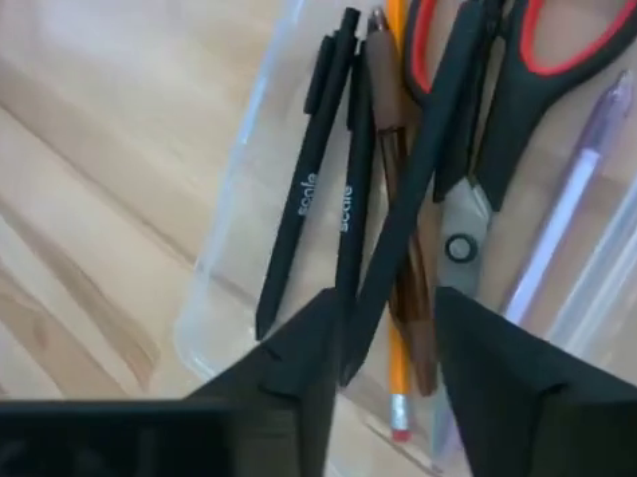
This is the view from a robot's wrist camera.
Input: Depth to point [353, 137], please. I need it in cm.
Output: 17 centimetres from the camera.
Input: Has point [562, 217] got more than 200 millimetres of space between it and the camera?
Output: No
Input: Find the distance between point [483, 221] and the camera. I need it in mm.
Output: Roughly 151 millimetres from the viewpoint.
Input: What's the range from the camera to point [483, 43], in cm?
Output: It's about 14 centimetres away.
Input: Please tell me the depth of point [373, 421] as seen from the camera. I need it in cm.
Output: Estimated at 19 centimetres.
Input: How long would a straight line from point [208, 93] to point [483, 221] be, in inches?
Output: I get 6 inches.
